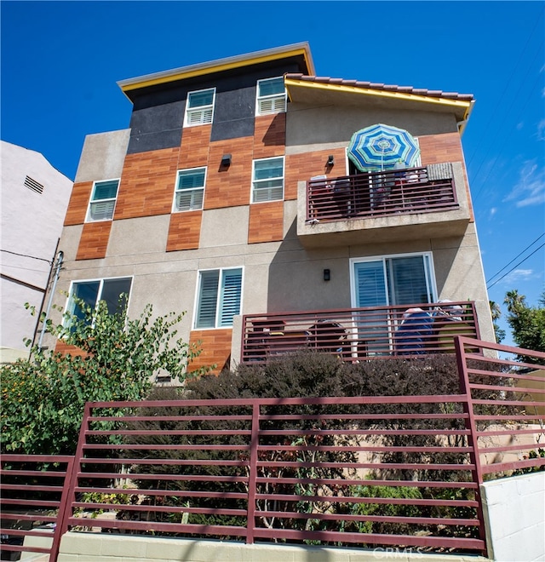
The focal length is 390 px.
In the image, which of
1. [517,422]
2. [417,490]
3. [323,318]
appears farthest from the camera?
[323,318]

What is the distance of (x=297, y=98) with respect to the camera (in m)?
11.5

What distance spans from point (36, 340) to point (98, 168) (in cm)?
560

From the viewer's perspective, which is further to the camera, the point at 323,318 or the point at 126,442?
the point at 323,318

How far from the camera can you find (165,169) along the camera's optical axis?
11.9 meters

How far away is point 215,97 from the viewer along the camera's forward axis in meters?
12.7

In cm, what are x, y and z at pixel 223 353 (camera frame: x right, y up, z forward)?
(-115, -171, 924)

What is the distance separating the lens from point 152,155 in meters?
12.3

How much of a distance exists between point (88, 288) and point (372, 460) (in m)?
8.99

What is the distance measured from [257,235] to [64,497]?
7276 millimetres

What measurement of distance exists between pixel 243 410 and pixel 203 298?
538 cm

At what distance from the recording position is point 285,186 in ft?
35.1

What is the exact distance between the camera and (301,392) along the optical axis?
5.27 meters

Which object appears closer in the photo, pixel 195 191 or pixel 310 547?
pixel 310 547

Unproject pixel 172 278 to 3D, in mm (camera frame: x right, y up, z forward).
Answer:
(-2637, 56, 10359)

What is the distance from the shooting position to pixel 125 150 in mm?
12641

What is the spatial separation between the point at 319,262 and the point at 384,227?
68.8 inches

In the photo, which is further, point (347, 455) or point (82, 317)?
point (82, 317)

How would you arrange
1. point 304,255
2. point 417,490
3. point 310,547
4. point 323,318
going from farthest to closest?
point 304,255 > point 323,318 > point 417,490 > point 310,547

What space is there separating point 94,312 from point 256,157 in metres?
6.55

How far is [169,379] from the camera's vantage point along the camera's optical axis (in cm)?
869

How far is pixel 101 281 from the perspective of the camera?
1095 centimetres

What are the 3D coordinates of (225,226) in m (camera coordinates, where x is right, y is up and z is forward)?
(-1.28, 1.47, 10.67)
